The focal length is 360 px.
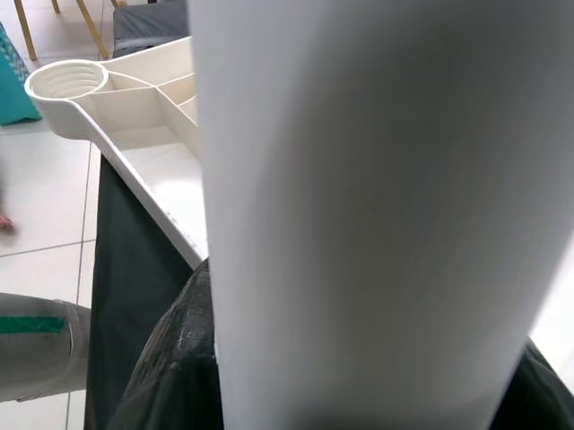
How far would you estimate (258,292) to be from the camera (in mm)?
61

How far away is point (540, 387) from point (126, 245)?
0.713 ft

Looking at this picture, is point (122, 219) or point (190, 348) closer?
point (190, 348)

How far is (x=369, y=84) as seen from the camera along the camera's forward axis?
45 millimetres

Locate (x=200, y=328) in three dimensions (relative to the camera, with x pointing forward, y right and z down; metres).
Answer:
(0.065, -0.015, 0.022)

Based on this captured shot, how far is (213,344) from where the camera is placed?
65 millimetres

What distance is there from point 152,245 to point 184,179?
4.6 centimetres

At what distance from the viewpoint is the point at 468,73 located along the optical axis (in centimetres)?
4.5

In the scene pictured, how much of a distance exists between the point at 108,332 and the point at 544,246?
0.204 m

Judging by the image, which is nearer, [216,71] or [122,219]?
[216,71]

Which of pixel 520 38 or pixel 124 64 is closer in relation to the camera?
pixel 520 38

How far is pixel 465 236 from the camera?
0.173 feet

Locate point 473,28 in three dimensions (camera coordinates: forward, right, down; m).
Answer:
(0.043, 0.022, -0.021)

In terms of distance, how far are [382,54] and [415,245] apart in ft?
0.089

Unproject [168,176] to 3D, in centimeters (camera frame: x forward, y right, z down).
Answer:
(23.2, -7.6, -2.0)

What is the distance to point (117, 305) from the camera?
203mm

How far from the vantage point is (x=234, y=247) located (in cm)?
6.2

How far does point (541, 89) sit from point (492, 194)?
0.015m

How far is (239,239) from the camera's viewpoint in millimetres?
61

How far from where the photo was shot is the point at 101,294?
8.14 inches
